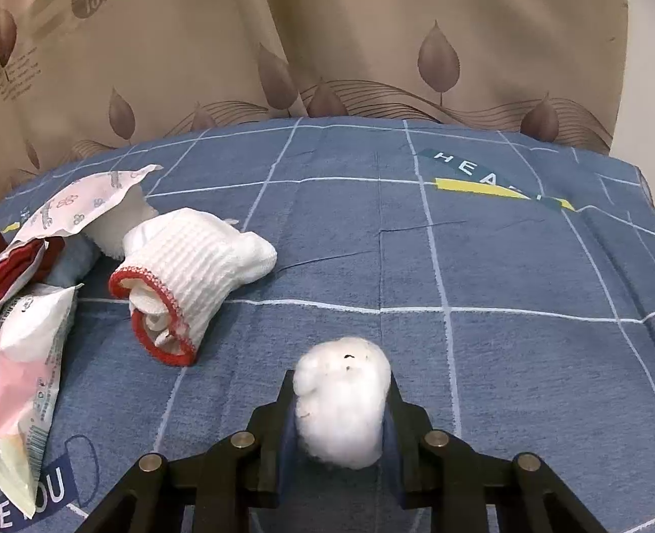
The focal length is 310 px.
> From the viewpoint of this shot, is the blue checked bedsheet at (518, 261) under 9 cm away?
no
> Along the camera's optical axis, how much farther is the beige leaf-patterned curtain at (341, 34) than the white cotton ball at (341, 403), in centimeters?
19.3 cm
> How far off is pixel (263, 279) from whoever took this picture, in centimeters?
16.5 cm
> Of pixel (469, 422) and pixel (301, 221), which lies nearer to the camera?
pixel (469, 422)
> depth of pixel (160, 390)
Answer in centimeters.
12.0 cm
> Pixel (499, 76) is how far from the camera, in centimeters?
28.5 cm
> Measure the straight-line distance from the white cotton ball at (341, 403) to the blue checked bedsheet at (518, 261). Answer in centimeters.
14.6 cm
